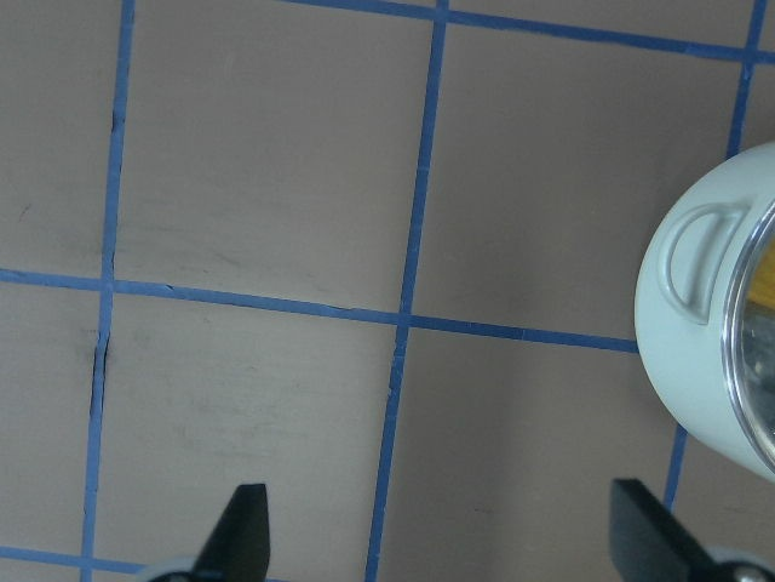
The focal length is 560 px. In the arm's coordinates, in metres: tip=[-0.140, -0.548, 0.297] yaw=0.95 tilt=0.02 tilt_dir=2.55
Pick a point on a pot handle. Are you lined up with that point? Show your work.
Pot handle: at (730, 215)
Where the gripper would land: (406, 333)
Gap right in the image ~ 0.195 m
Gap up in the image ~ 0.088 m
Image right, in the arm's axes = (cos(yaw), sin(yaw)) = (cos(0.95), sin(0.95)) = (0.582, 0.813)
Image up, in the arm's axes = (-sin(yaw), cos(yaw)) = (-0.813, 0.582)
Move = gap right * image right + gap up * image up = 0.195 * (0.582, 0.813) + 0.088 * (-0.813, 0.582) = (0.042, 0.210) m
Target = tip + move = (-0.140, -0.548) + (0.042, 0.210) = (-0.098, -0.338) m
Length of the move = sqrt(0.042**2 + 0.210**2) = 0.214 m
Lined up (within 0.02 m)? 0.214 >= 0.02, so no
